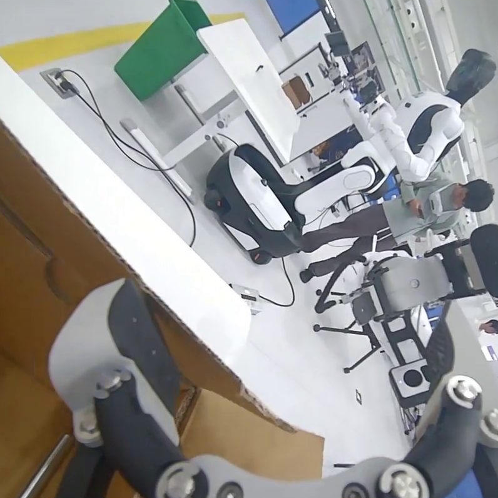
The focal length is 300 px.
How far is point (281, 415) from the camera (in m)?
1.718
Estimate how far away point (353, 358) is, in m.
2.938
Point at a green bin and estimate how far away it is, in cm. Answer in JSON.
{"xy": [169, 44], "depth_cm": 135.0}
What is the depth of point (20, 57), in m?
1.019
